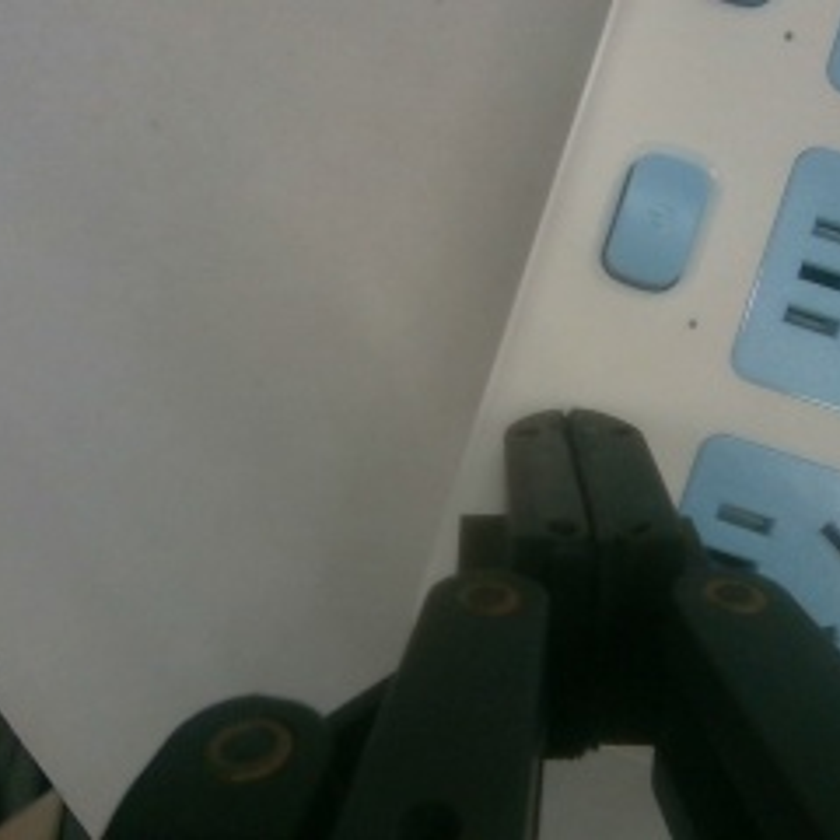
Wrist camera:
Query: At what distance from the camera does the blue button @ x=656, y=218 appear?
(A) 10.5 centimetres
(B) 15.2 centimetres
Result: A
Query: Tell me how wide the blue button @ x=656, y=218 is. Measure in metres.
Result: 0.011 metres
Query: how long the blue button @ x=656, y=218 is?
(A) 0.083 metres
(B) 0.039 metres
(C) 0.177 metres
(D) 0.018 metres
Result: D
